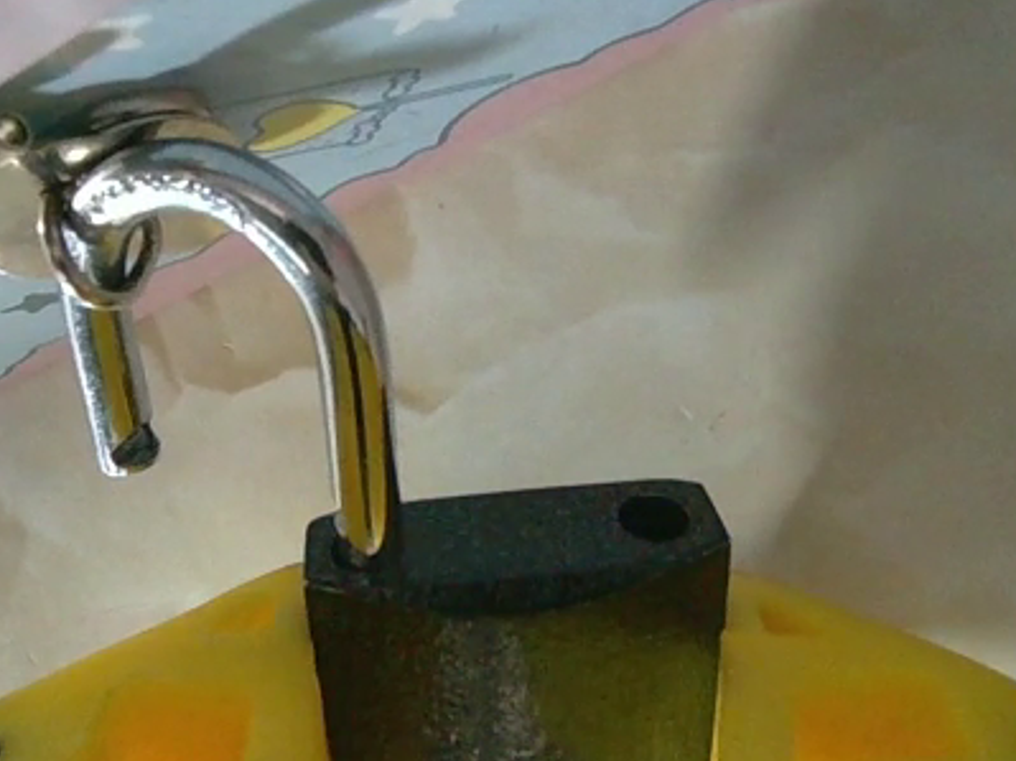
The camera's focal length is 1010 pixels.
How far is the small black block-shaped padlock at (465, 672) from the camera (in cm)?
7.3
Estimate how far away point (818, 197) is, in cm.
9.5
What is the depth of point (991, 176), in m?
0.089
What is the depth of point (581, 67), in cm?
9.8
